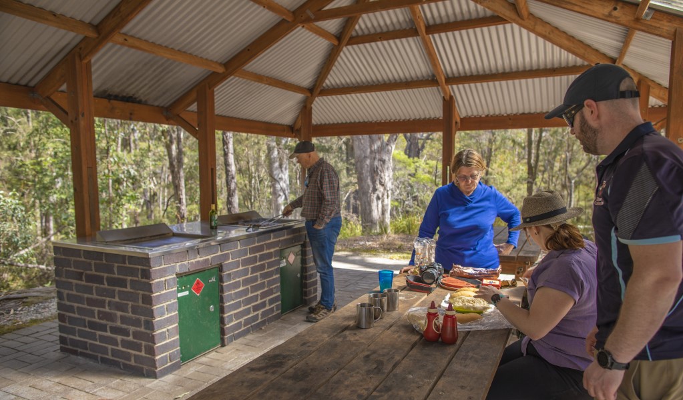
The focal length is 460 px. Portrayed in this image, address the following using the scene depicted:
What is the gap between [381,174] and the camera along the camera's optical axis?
13836mm

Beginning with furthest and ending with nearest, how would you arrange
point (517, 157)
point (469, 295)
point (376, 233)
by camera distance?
point (517, 157)
point (376, 233)
point (469, 295)

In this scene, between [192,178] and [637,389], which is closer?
[637,389]

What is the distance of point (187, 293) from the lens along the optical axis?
423cm

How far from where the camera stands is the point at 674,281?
1.40 meters

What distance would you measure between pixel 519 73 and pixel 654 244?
19.9 feet

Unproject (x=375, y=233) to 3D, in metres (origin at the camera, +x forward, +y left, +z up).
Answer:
(12.93, -0.96, -0.95)

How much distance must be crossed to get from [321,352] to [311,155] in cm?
347

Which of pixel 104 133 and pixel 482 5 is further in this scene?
pixel 104 133

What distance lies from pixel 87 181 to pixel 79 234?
0.56 metres

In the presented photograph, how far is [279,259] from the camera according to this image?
5445 mm

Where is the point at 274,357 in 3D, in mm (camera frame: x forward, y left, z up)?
(2084, 307, -715)

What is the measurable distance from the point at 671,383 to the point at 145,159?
700 inches

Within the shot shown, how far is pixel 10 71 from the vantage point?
4.52 meters

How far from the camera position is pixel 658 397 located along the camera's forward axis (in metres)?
1.58

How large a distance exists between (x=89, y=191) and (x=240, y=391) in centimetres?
368

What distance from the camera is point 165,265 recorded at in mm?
3941

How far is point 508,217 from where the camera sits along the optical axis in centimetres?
384

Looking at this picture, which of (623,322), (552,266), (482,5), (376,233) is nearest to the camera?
(623,322)

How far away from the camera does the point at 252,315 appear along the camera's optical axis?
5035 millimetres

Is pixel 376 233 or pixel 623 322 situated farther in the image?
pixel 376 233

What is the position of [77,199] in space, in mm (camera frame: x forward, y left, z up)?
(4586, 2646, 3)

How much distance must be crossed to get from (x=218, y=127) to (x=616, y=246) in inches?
275
